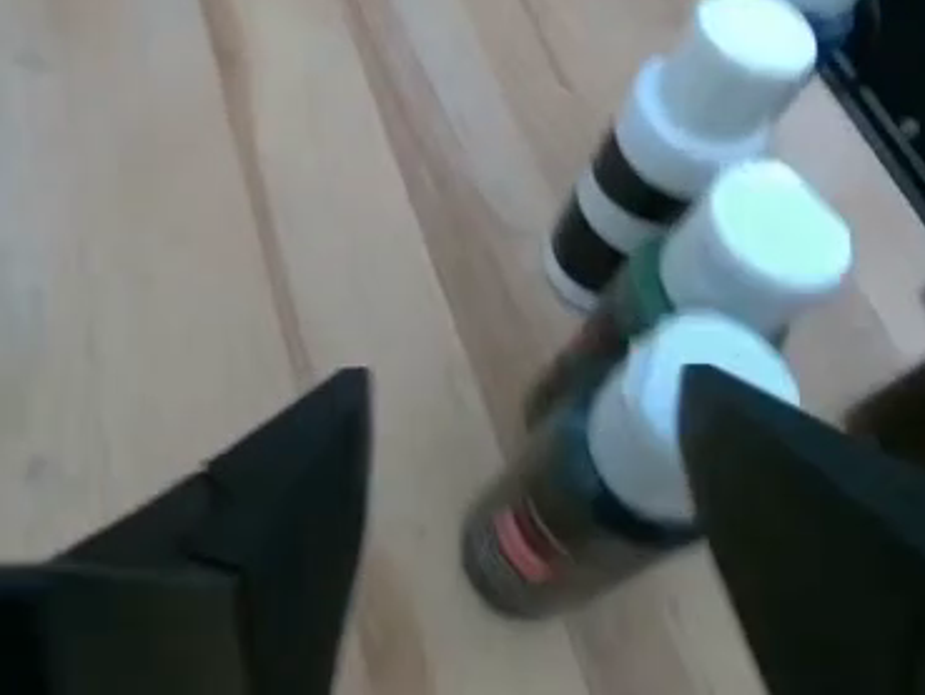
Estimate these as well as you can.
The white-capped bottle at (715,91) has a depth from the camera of 17.2 cm.
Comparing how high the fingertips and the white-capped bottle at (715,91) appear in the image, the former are lower.
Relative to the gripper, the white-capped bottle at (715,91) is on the right.
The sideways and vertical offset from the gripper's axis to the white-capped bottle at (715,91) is 4.7 cm to the right and 2.9 cm up.
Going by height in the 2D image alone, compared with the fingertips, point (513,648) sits lower.
